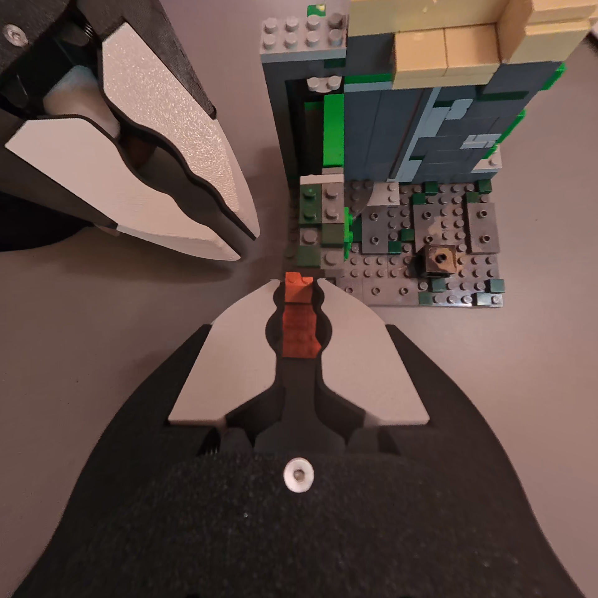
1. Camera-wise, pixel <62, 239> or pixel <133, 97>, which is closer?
pixel <133, 97>
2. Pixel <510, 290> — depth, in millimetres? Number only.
151
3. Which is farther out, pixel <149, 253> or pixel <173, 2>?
pixel <173, 2>
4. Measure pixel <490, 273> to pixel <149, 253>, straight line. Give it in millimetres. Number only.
221
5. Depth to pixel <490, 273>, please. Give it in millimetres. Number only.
149
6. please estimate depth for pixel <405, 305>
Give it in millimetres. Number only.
149
